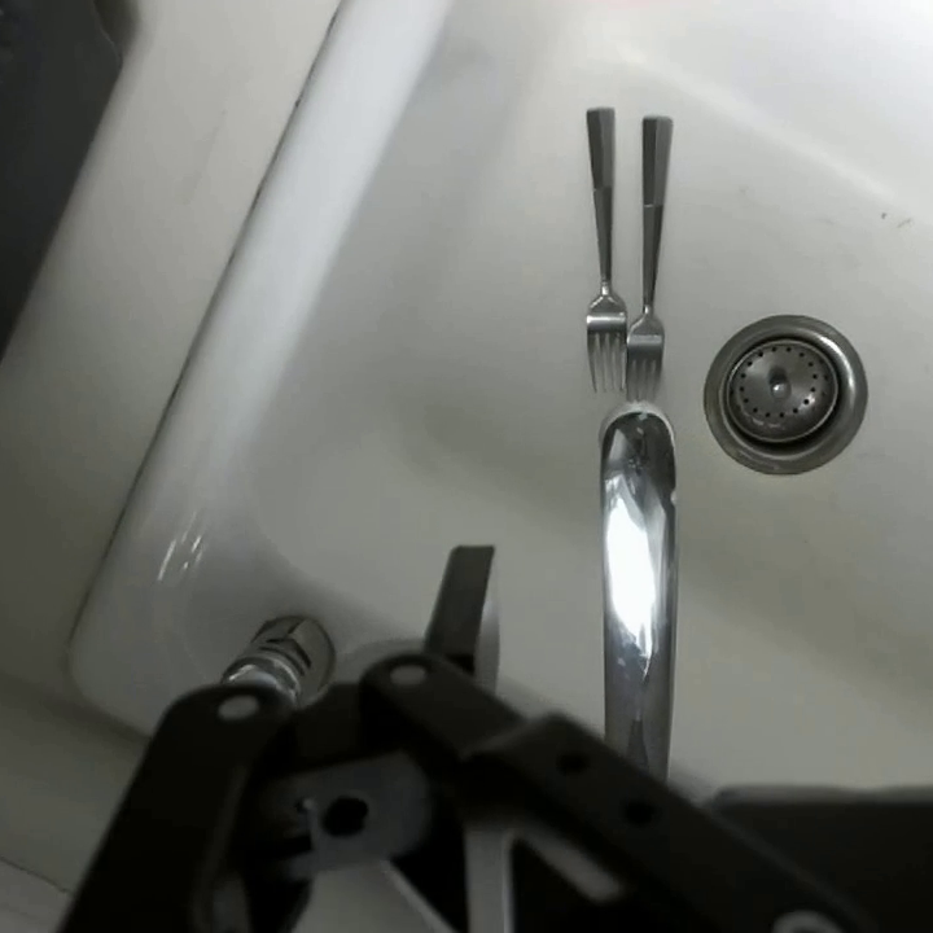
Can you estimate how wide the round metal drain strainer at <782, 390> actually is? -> 3.0 inches
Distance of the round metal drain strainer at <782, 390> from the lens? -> 26.6 inches
